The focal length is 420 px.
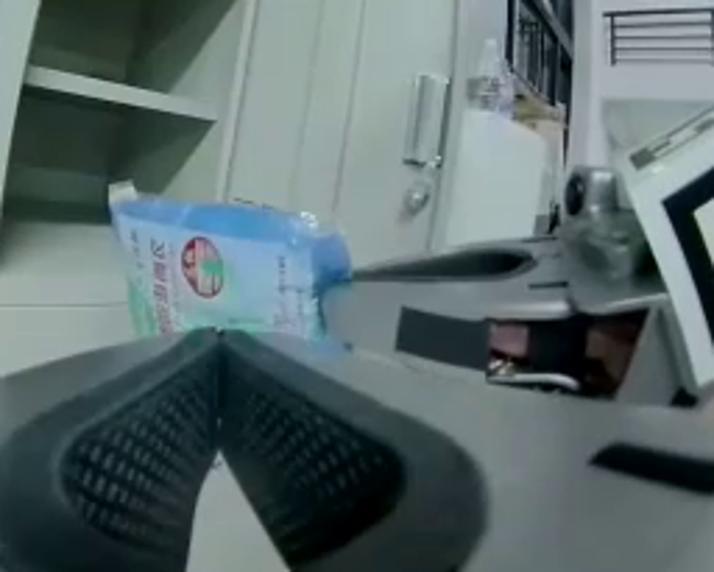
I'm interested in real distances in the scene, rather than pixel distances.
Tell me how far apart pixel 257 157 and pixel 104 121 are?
447 mm

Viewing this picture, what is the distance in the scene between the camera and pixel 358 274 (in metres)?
0.21

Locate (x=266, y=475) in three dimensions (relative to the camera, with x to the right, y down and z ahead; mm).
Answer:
(-20, 47, 106)

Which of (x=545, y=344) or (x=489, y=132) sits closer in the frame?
(x=545, y=344)

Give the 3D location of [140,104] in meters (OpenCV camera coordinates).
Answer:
(-0.242, -0.197, 0.404)

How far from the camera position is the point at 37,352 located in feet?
1.20

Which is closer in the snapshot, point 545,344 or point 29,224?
point 545,344

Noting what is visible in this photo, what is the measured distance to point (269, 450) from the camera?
10.2 cm

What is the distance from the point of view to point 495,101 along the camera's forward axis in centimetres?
111.2

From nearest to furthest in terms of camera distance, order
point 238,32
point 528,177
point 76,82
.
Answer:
point 76,82 < point 238,32 < point 528,177

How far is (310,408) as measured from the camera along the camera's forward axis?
0.286 feet

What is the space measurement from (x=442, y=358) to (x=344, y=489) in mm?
94

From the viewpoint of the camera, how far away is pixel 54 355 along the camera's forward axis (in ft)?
1.25

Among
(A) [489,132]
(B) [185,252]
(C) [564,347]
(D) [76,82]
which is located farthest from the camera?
(A) [489,132]

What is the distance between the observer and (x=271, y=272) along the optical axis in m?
0.20

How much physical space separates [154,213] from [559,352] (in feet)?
0.64

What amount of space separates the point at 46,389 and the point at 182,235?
14.6 cm

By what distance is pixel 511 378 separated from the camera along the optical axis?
167 millimetres

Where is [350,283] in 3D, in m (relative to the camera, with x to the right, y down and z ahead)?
(-0.003, -0.001, 0.199)

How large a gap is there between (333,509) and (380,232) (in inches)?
14.90

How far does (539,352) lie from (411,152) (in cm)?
30.5

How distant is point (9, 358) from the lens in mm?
344

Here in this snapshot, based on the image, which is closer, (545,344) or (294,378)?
(294,378)
